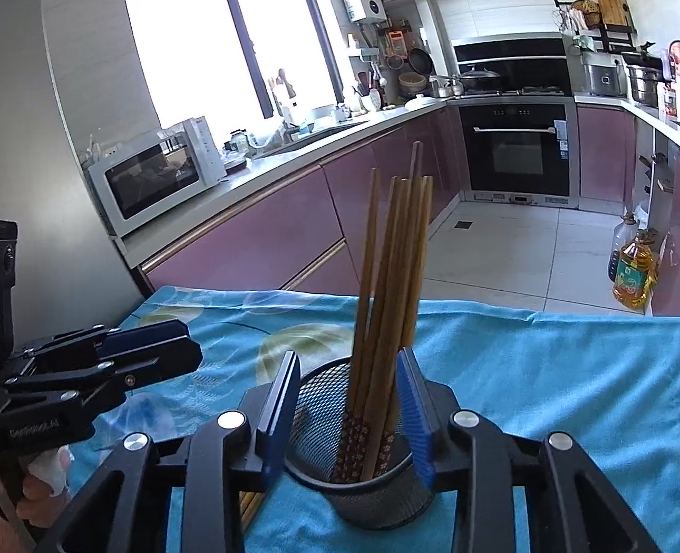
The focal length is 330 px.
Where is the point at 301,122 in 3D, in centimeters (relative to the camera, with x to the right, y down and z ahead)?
(-21.7, -85.6, 164.8)

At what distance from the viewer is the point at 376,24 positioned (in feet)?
6.679

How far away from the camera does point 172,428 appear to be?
11.73 inches

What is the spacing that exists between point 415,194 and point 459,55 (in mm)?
2661

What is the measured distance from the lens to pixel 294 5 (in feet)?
5.521

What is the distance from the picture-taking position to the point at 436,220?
2.032 m

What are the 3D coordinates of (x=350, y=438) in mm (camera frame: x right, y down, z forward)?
(6, 100, 183)

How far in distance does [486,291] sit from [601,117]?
54.59 inches

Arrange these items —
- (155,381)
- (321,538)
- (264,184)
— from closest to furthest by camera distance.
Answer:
(155,381) → (321,538) → (264,184)

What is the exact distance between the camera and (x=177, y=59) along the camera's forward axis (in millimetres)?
1189

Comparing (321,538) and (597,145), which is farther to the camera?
(597,145)

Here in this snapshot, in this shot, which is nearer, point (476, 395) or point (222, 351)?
point (476, 395)

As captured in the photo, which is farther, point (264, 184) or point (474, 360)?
point (264, 184)

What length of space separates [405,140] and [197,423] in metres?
1.643

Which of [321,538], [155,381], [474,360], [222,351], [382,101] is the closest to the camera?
[155,381]

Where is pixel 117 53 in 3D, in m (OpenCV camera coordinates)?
(-0.945, -0.947, 0.875)

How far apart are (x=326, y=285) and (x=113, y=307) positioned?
803mm

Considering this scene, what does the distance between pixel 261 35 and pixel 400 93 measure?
49.97 inches

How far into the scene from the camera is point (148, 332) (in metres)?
0.169

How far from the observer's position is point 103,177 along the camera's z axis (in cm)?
72.3

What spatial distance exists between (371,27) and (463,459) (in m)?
2.822

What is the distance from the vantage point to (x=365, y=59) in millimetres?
1982

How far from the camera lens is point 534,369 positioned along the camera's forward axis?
0.793 ft
